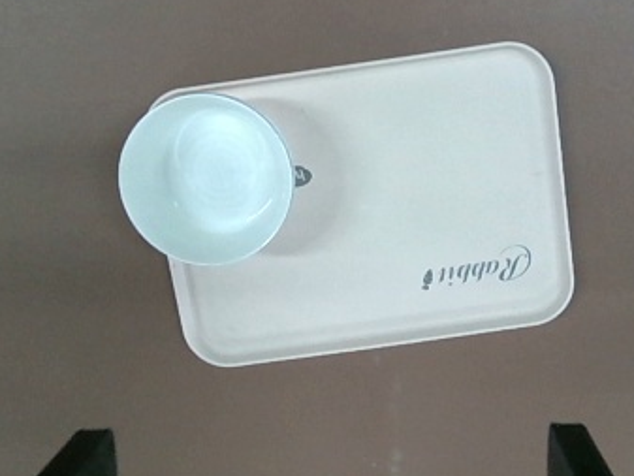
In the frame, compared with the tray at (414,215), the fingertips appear lower.
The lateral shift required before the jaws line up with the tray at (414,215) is 1.4 inches right.
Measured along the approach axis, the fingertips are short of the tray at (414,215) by 15.6 inches.
